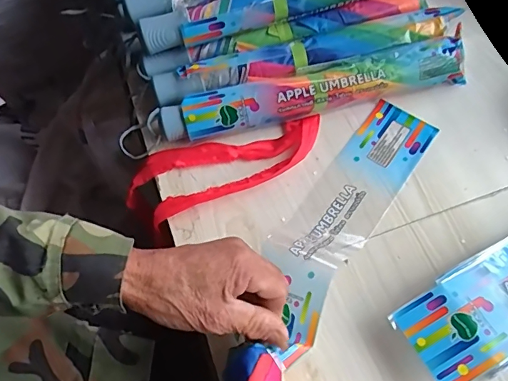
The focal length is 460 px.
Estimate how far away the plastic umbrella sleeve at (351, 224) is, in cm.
46.1
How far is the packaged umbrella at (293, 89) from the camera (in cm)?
51.6
